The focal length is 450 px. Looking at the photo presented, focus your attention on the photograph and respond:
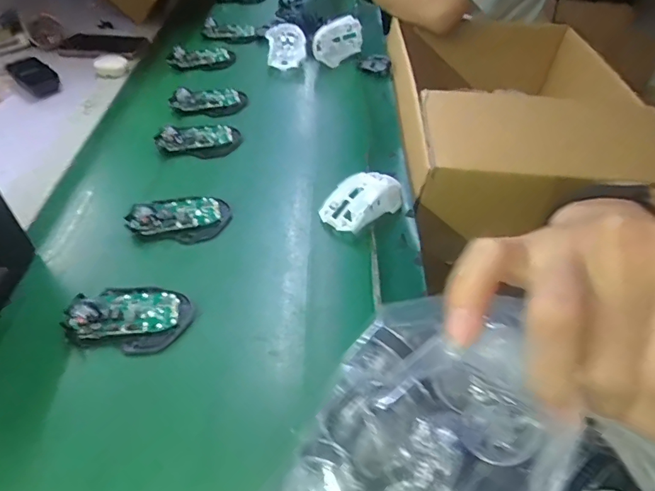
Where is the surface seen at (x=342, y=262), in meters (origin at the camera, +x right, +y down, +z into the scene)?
(0.017, 0.019, 0.508)

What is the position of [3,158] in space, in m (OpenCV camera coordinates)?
(-0.468, -0.126, 0.655)

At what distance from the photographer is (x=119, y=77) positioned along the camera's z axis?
32.71 inches

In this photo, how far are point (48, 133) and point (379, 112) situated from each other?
522 mm

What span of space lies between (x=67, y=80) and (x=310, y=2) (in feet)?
2.135

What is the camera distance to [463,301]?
0.146 metres

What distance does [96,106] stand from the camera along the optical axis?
0.746 m

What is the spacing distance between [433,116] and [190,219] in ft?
2.376

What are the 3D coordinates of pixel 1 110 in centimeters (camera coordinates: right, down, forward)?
(-52.6, -21.8, 73.2)

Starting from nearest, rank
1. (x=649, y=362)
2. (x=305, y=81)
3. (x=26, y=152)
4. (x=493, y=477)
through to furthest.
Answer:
(x=649, y=362) < (x=493, y=477) < (x=26, y=152) < (x=305, y=81)

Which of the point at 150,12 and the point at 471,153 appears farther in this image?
the point at 471,153

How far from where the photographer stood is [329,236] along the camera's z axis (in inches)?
21.24

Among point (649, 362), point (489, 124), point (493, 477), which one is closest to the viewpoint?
point (649, 362)

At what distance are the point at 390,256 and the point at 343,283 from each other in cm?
7.4

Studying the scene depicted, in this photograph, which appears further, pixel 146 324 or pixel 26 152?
pixel 26 152

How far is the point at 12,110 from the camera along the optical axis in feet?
2.418

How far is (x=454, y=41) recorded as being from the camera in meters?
1.099

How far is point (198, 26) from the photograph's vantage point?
3.156 feet

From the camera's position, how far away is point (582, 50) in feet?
3.474

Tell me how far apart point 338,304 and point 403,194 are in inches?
7.45

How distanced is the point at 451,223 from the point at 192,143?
0.380m

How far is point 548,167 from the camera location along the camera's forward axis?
1.097 m
